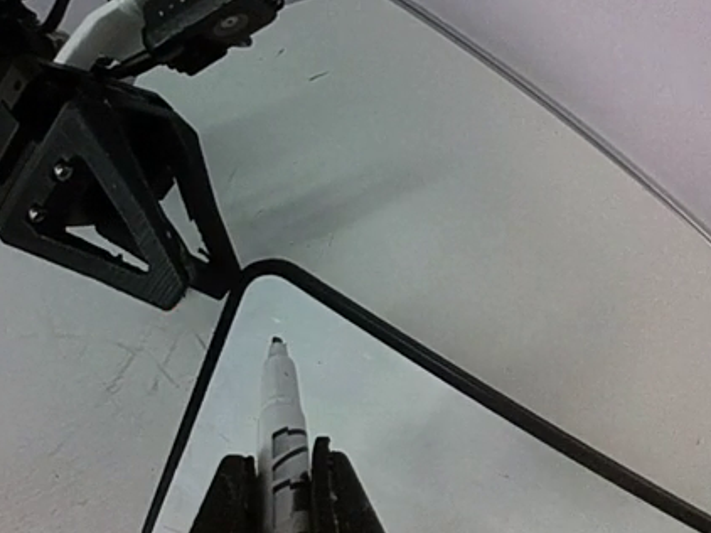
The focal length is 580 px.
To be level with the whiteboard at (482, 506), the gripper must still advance 45 mm.
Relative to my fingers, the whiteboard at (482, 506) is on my right.
